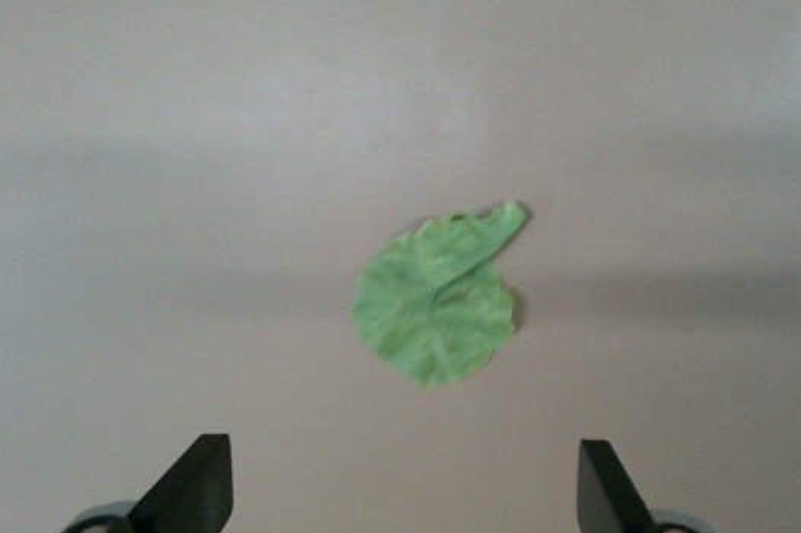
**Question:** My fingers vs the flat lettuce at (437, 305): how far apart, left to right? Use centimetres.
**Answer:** Right by 0.6 cm

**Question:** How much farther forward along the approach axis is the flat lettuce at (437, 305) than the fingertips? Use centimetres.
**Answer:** 23.6 cm

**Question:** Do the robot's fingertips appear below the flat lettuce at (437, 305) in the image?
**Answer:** Yes

